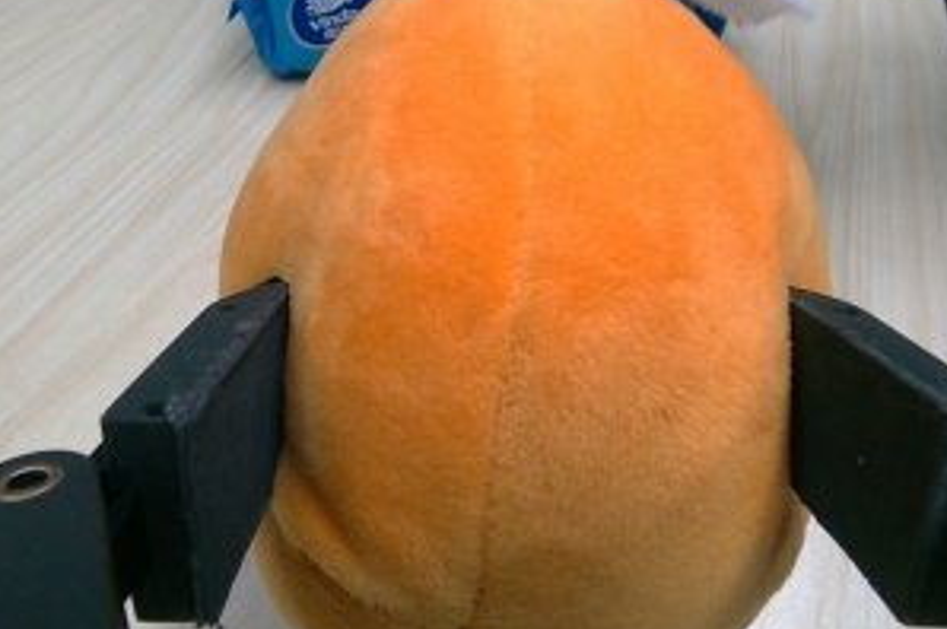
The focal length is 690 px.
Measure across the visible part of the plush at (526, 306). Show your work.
Physical size ≈ 5.9 cm
Opposite edges: (293, 306), (786, 306)
Size in pixels = 786 − 293 = 493 px
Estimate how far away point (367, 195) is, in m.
0.078
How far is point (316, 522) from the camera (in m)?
0.079
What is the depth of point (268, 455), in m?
0.080
